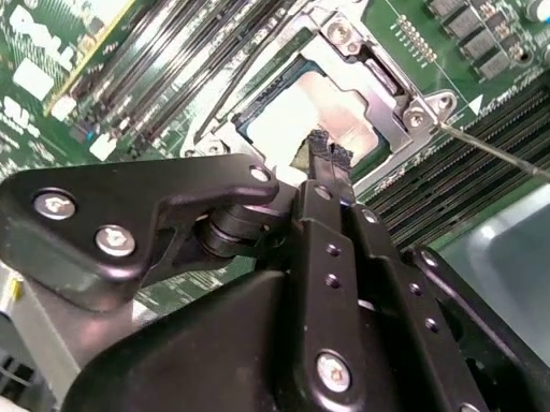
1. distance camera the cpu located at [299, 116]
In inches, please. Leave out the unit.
6.6
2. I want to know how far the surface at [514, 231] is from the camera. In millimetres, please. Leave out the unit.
191
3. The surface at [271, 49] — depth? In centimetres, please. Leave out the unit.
16.1
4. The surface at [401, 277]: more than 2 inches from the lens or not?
Yes.
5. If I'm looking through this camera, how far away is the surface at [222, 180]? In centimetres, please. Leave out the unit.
10.2
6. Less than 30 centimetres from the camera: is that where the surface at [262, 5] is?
Yes.
